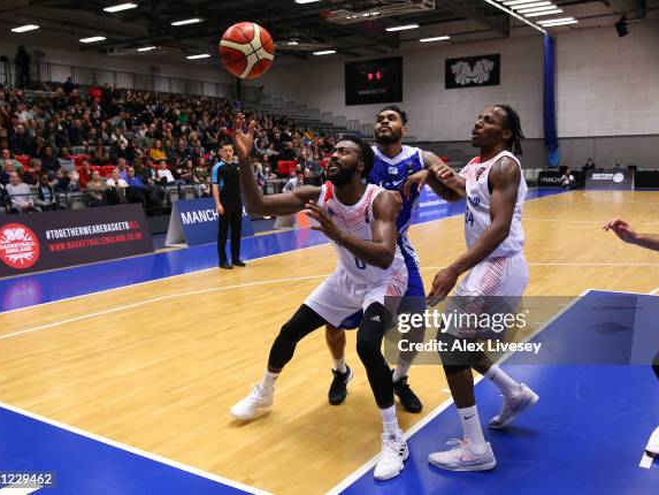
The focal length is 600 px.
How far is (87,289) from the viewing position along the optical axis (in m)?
8.40

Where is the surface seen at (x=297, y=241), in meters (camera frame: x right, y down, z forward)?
(-0.69, -0.13, 12.89)

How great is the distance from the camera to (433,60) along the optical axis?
31941mm

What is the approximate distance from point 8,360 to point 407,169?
12.7ft

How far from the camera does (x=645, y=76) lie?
27222mm

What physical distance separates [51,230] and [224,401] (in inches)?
280

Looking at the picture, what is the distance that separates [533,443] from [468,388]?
681mm

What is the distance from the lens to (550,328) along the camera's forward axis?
5848 millimetres

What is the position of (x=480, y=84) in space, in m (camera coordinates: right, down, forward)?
(7.63, -8.25, 30.75)

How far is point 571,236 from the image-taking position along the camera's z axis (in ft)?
39.7

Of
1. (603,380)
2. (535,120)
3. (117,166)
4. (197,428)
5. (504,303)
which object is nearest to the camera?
(504,303)

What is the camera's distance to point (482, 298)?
3213mm

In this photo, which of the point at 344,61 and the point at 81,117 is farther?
the point at 344,61

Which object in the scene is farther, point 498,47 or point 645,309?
point 498,47

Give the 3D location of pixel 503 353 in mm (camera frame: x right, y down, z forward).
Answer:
(1428, 875, 4994)

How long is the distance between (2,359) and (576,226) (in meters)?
12.0

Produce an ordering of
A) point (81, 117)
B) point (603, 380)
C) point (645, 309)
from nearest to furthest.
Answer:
point (603, 380) < point (645, 309) < point (81, 117)

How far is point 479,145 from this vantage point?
342 centimetres

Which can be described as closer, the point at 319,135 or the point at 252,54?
the point at 252,54

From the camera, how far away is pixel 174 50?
2802 cm

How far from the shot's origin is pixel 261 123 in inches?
1029

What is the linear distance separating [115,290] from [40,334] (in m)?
2.15

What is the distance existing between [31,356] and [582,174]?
85.7ft
